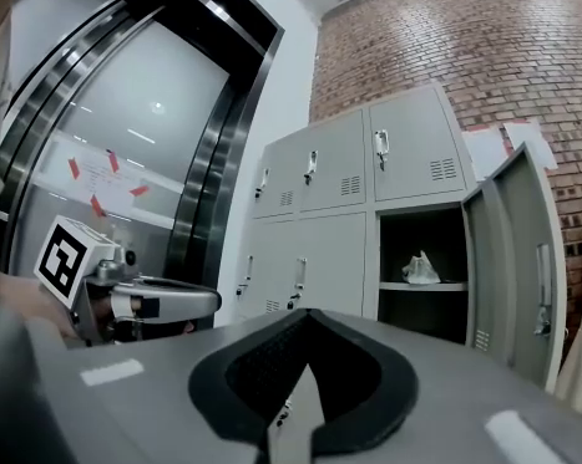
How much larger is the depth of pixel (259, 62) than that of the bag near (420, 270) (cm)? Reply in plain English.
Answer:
The offset in depth of pixel (259, 62) relative to the bag near (420, 270) is 64.0 cm.
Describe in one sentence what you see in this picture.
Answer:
I see a bank of grey metal lockers with one door open, a brick wall behind it, a glass panel in a dark shiny frame on the left, and part of a device with a black-and-white square marker.
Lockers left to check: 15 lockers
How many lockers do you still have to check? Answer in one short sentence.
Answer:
I have 15 lockers left to check.
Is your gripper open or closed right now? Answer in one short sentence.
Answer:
I can't tell for sure from this view whether my gripper is open or closed.
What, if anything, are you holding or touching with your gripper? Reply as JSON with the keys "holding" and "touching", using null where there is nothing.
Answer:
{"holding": null, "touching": null}
